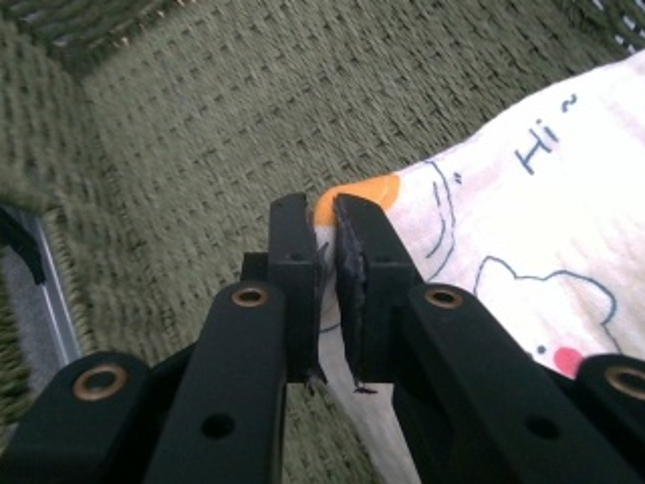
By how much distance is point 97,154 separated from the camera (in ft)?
0.835

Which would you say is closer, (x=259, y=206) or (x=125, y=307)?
(x=125, y=307)

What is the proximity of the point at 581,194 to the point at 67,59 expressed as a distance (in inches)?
11.55

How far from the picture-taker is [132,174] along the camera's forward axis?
25.5 cm

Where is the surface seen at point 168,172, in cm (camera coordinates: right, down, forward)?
(-9.0, -4.1, 24.9)

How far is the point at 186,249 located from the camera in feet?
0.777

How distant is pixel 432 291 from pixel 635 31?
0.597 feet

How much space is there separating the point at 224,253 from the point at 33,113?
0.387 feet

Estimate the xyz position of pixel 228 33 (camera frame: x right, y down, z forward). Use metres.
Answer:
(-0.056, -0.125, 0.258)

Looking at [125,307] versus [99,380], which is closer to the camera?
[99,380]

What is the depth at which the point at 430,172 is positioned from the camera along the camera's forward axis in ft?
0.425

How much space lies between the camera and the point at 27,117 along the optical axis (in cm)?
20.1

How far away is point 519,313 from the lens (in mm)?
119

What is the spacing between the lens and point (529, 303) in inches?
4.69

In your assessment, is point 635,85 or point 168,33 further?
point 168,33

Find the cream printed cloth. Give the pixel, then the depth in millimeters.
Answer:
(569, 202), 131 millimeters

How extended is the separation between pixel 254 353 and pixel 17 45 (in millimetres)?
255

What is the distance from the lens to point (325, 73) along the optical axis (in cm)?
23.8
